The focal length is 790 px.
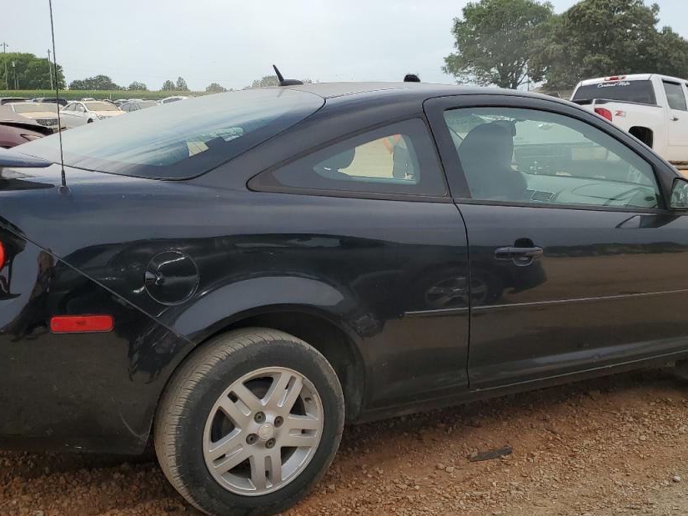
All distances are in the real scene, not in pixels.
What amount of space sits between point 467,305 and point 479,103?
0.91m

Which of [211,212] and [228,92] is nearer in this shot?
[211,212]

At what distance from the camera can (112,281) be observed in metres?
2.42

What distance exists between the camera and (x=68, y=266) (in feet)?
7.81

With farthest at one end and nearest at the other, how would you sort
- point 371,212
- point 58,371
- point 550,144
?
point 550,144
point 371,212
point 58,371

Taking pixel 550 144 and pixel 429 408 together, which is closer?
pixel 429 408

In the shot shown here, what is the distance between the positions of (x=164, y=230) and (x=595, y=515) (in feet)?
6.27

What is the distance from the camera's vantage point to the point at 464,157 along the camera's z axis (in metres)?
3.26

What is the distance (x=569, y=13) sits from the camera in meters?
68.6

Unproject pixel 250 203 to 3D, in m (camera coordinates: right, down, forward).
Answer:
(-0.31, -0.18, 2.68)

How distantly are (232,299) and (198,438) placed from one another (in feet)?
1.54

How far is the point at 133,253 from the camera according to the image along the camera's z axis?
8.05 feet

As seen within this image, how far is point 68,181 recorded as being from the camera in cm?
260

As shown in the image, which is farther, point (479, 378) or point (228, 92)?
point (228, 92)

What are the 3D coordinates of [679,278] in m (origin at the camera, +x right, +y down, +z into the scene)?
(1.60, 0.10, 3.74)

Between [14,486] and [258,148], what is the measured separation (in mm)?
1533

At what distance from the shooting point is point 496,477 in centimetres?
321

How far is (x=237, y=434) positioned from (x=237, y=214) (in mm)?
740

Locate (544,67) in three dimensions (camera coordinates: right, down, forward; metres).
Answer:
(18.04, -17.08, 71.62)

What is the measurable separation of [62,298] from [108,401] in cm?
36

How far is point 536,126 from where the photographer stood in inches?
144

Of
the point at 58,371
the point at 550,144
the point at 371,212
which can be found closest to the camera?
the point at 58,371

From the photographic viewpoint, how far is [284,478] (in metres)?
2.76
